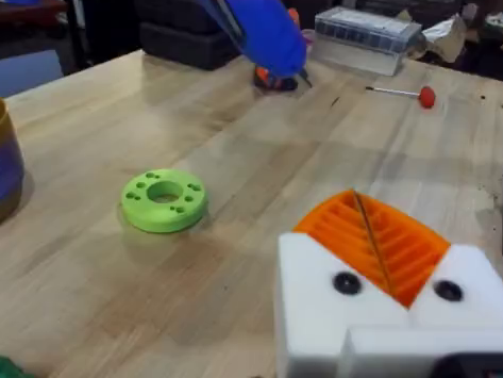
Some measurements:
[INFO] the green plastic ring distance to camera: 428 mm.
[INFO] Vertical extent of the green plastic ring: 21 mm.
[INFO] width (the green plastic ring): 86 mm.
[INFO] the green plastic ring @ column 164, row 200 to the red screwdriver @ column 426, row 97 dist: 513 mm.
